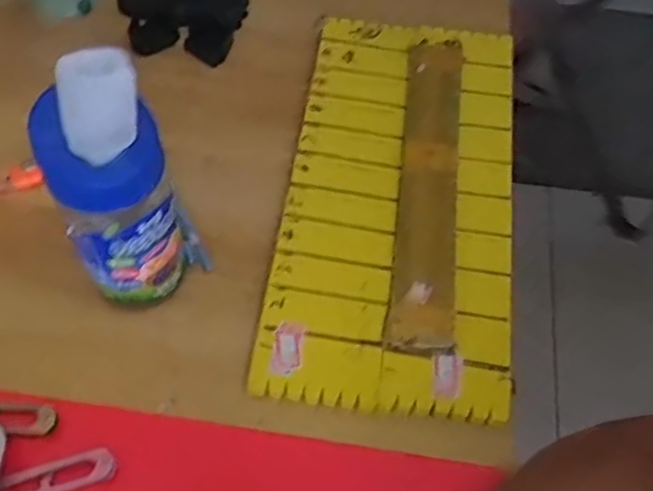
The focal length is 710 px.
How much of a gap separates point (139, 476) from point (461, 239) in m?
0.266

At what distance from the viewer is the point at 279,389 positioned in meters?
0.439

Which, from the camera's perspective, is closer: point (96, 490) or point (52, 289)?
point (96, 490)

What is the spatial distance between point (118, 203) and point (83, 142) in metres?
0.045

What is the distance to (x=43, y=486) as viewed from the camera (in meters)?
0.396

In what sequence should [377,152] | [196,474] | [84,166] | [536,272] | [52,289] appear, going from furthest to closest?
[536,272]
[377,152]
[52,289]
[196,474]
[84,166]

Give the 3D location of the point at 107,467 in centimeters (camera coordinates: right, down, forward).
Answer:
(-12.6, 12.7, 39.9)

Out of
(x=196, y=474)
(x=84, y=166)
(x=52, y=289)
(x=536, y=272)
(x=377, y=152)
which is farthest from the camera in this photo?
(x=536, y=272)

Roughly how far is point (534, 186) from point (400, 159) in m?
0.951

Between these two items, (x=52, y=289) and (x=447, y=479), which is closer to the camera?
(x=447, y=479)

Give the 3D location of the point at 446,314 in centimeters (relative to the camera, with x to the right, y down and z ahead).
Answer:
(7.9, 4.5, 46.2)

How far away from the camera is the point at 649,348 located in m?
1.380

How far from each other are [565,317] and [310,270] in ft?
3.427

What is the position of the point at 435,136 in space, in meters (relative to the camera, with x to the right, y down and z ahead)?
(0.083, -0.083, 0.541)

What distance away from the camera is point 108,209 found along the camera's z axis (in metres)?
0.382

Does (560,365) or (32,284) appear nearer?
(32,284)

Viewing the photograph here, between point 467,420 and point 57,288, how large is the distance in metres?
0.283

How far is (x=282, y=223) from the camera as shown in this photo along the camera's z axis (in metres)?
0.510

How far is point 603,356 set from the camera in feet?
4.628

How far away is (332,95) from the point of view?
574mm

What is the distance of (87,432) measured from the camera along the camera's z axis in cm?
41.8

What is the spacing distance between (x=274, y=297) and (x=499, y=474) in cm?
18.0

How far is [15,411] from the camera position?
1.377ft
